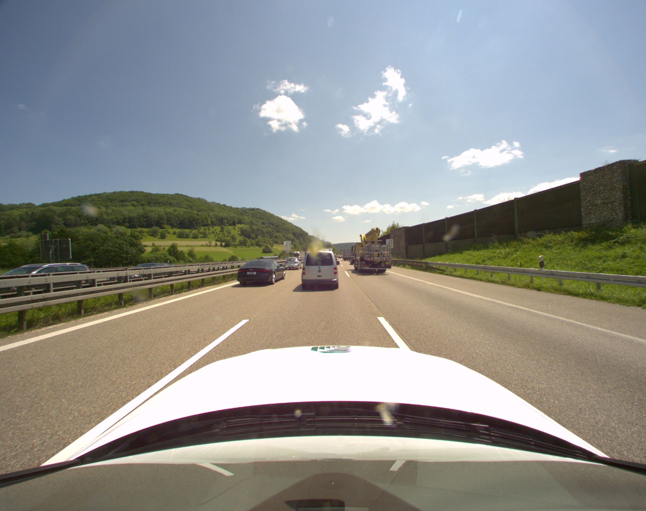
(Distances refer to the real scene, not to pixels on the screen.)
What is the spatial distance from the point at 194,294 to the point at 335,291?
6.06 metres

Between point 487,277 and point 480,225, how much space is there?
493 inches

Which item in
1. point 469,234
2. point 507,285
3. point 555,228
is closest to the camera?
point 507,285

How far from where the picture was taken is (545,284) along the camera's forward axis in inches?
394

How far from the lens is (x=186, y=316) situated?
21.0 feet

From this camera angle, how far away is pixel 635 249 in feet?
34.0

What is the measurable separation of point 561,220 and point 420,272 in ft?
31.2

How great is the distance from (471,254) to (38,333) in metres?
25.7

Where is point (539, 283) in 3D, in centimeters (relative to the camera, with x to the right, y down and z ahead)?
(894, 124, 1018)

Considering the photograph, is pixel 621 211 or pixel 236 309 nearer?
pixel 236 309

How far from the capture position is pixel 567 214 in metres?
15.6

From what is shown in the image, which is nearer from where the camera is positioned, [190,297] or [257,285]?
[190,297]

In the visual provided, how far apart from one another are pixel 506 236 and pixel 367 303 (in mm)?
19385

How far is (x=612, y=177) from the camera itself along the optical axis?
12.8 meters

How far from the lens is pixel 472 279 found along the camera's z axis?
47.0 ft

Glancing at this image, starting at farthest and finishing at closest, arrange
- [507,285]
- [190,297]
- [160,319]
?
[507,285] → [190,297] → [160,319]

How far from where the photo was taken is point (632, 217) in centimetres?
1232

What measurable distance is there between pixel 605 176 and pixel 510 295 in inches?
436

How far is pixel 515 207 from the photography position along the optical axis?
1967cm

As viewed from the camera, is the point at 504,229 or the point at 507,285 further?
the point at 504,229

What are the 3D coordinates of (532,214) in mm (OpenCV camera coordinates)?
(15362, -2943, 18150)

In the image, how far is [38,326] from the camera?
603 cm

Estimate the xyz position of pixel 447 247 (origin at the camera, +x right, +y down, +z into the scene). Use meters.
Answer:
(14.71, -0.84, 29.68)
